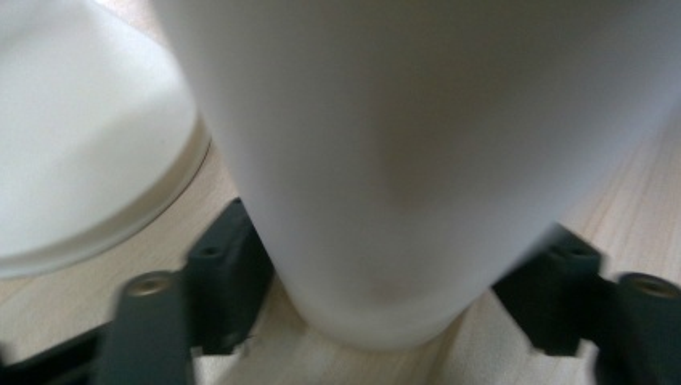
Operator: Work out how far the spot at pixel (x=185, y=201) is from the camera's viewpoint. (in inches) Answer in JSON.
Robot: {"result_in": 4.6}
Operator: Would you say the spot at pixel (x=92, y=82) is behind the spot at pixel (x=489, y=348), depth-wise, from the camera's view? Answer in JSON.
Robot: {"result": true}
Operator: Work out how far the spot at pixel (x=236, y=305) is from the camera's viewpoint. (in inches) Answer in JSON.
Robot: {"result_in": 2.8}
